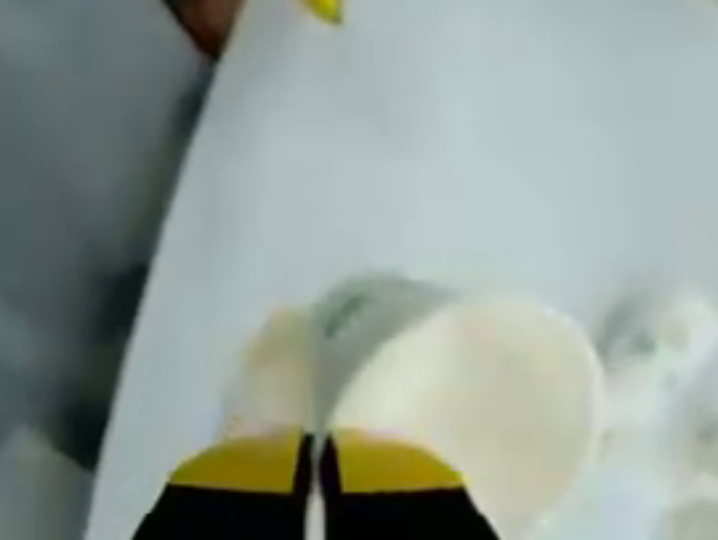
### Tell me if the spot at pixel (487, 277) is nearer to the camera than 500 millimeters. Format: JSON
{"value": true}

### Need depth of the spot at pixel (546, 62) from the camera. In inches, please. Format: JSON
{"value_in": 16.5}

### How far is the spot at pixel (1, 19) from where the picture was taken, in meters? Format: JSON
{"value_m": 0.199}

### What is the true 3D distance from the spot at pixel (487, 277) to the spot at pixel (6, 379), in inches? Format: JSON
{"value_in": 11.3}

